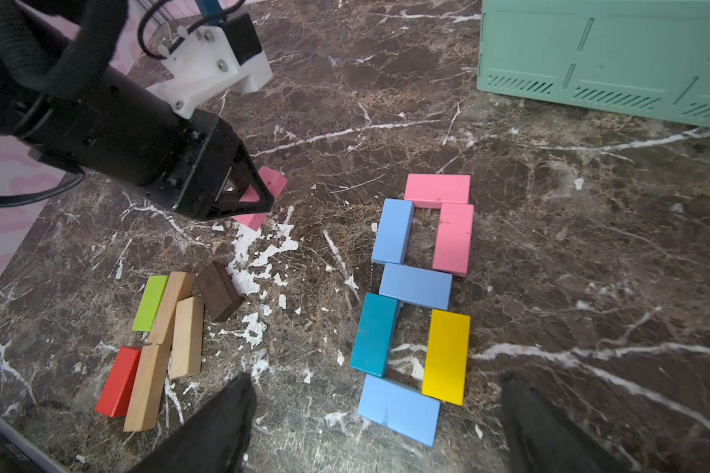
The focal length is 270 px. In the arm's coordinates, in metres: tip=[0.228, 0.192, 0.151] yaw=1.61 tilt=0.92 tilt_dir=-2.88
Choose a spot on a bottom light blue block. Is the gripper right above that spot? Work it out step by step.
Bottom light blue block: at (393, 405)
Spot straight below the gripper: (423, 377)
Gap right in the picture ≈ -0.026 m
Gap up in the picture ≈ -0.018 m
Picture right, in the arm's axes = (cos(yaw), sin(yaw)) = (cos(1.61), sin(1.61)) = (-0.039, 0.999)
Picture up, in the arm's axes = (-sin(yaw), cos(yaw)) = (-0.999, -0.039)
Move = gap right · picture right + gap up · picture up = -0.026 · (-0.039, 0.999) + (-0.018) · (-0.999, -0.039) = (0.019, -0.025) m
Goal = tip + move = (0.228, 0.192) + (0.019, -0.025) = (0.247, 0.167) m
Distance to move = √(0.019² + (-0.025)²) = 0.031 m
Lined up (within 0.02 m)? 0.031 ≥ 0.02, so no
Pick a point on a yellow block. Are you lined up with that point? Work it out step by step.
Yellow block: at (445, 357)
Spot straight below the gripper: (423, 377)
Gap right in the picture ≈ 0.018 m
Gap up in the picture ≈ 0.013 m
Picture right, in the arm's axes = (cos(yaw), sin(yaw)) = (cos(1.61), sin(1.61)) = (-0.039, 0.999)
Picture up, in the arm's axes = (-sin(yaw), cos(yaw)) = (-0.999, -0.039)
Move = gap right · picture right + gap up · picture up = 0.018 · (-0.039, 0.999) + 0.013 · (-0.999, -0.039) = (-0.014, 0.017) m
Goal = tip + move = (0.228, 0.192) + (-0.014, 0.017) = (0.214, 0.209) m
Distance to move = √((-0.014)² + 0.017²) = 0.022 m
Lined up (within 0.02 m)? 0.022 ≥ 0.02, so no
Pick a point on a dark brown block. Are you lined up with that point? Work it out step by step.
Dark brown block: at (222, 298)
Spot straight below the gripper: (423, 377)
Gap right in the picture ≈ -0.209 m
Gap up in the picture ≈ 0.068 m
Picture right, in the arm's axes = (cos(yaw), sin(yaw)) = (cos(1.61), sin(1.61)) = (-0.039, 0.999)
Picture up, in the arm's axes = (-sin(yaw), cos(yaw)) = (-0.999, -0.039)
Move = gap right · picture right + gap up · picture up = -0.209 · (-0.039, 0.999) + 0.068 · (-0.999, -0.039) = (-0.060, -0.211) m
Goal = tip + move = (0.228, 0.192) + (-0.060, -0.211) = (0.168, -0.019) m
Distance to move = √((-0.060)² + (-0.211)²) = 0.219 m
Lined up (within 0.02 m)? 0.219 ≥ 0.02, so no
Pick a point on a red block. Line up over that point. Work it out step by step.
Red block: at (116, 391)
Spot straight below the gripper: (423, 377)
Gap right in the picture ≈ -0.325 m
Gap up in the picture ≈ -0.017 m
Picture right, in the arm's axes = (cos(yaw), sin(yaw)) = (cos(1.61), sin(1.61)) = (-0.039, 0.999)
Picture up, in the arm's axes = (-sin(yaw), cos(yaw)) = (-0.999, -0.039)
Move = gap right · picture right + gap up · picture up = -0.325 · (-0.039, 0.999) + (-0.017) · (-0.999, -0.039) = (0.030, -0.324) m
Goal = tip + move = (0.228, 0.192) + (0.030, -0.324) = (0.258, -0.132) m
Distance to move = √(0.030² + (-0.324)²) = 0.325 m
Lined up before the move (within 0.02 m)? 0.325 ≥ 0.02, so no
